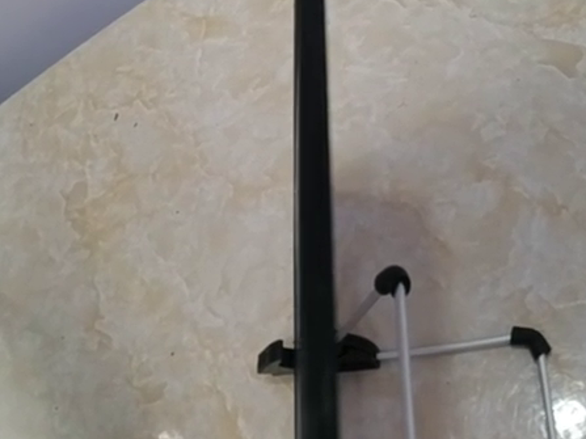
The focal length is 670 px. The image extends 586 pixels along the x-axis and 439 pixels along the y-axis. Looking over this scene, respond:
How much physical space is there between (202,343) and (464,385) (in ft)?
0.58

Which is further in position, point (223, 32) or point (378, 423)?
point (223, 32)

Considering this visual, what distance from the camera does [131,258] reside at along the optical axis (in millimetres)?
506

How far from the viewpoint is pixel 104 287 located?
0.50m

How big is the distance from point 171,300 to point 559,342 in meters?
0.27

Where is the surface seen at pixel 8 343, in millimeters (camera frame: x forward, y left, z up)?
(514, 231, -100)

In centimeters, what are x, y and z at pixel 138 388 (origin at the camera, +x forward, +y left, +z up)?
(45.1, 10.8, -11.7)

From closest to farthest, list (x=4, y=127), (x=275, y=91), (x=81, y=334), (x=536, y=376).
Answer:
(x=536, y=376) → (x=81, y=334) → (x=275, y=91) → (x=4, y=127)

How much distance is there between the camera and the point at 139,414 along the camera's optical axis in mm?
441

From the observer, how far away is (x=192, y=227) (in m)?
0.50

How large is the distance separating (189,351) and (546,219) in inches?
9.87

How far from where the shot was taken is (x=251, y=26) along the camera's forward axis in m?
0.58

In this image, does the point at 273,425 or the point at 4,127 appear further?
the point at 4,127

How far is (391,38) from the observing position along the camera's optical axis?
514 millimetres

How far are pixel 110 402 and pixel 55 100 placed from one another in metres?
0.32

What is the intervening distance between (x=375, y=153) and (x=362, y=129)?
0.03 meters

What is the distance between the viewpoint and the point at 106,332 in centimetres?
48.3

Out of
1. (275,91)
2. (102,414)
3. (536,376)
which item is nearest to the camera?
(536,376)

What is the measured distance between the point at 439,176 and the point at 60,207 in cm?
32.2

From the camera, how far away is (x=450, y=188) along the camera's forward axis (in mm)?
436

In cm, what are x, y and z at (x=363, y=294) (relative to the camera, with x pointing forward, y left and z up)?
(42.3, -4.5, -4.8)

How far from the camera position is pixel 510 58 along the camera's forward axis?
0.47 meters

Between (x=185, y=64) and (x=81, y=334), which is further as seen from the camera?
(x=185, y=64)
